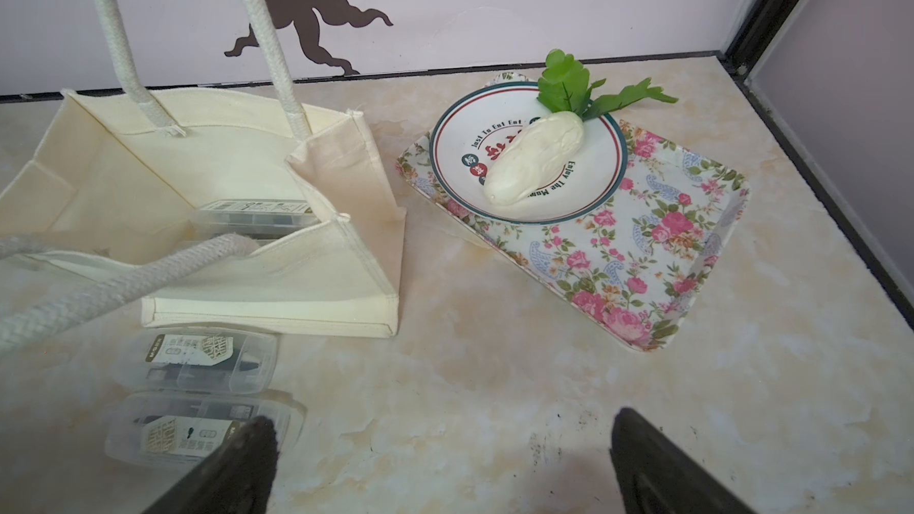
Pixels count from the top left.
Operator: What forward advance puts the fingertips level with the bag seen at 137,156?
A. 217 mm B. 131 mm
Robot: A
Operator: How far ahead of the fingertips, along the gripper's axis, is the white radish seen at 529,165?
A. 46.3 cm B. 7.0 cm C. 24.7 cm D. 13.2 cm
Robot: C
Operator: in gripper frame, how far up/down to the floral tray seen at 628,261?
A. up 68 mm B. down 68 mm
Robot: B
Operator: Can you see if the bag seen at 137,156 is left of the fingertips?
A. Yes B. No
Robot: A
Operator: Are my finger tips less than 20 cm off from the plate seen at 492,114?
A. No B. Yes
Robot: A
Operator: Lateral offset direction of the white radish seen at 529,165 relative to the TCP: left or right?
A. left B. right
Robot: B
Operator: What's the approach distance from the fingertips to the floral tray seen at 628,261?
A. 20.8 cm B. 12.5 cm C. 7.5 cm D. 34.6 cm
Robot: A
